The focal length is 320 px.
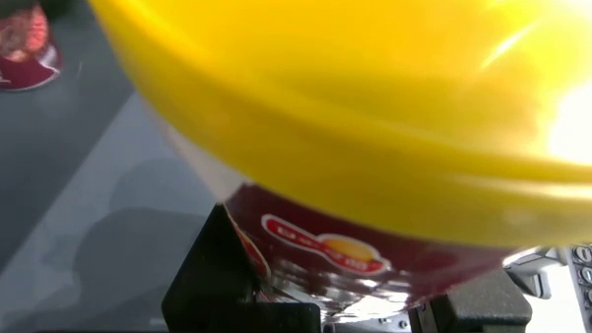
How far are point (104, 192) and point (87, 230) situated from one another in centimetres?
2.9

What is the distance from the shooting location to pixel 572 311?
385 millimetres

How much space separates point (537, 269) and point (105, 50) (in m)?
0.508

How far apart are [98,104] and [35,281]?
0.465ft

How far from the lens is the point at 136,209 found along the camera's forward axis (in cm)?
23.2

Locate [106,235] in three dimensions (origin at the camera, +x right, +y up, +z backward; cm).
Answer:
(-12.8, -4.7, -21.8)

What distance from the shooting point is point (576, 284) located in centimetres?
40.6

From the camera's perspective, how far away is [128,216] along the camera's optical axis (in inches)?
8.99

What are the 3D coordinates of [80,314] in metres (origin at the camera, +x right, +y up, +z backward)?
(-0.129, -0.089, -0.191)

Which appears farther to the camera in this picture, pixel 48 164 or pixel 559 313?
pixel 559 313

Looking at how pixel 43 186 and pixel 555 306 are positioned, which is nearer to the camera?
pixel 43 186

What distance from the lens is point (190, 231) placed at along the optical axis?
0.234 metres

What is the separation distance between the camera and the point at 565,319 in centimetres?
37.7

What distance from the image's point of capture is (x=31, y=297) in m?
0.190

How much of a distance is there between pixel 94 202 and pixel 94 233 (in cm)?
2.4

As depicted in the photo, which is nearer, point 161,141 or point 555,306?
point 161,141

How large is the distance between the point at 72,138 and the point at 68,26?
13.1 cm

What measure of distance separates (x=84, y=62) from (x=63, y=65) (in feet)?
0.052

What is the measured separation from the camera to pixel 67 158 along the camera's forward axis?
0.237 metres

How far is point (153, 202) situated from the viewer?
0.238 metres

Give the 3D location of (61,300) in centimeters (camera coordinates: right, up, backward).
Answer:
(-14.1, -8.1, -19.2)
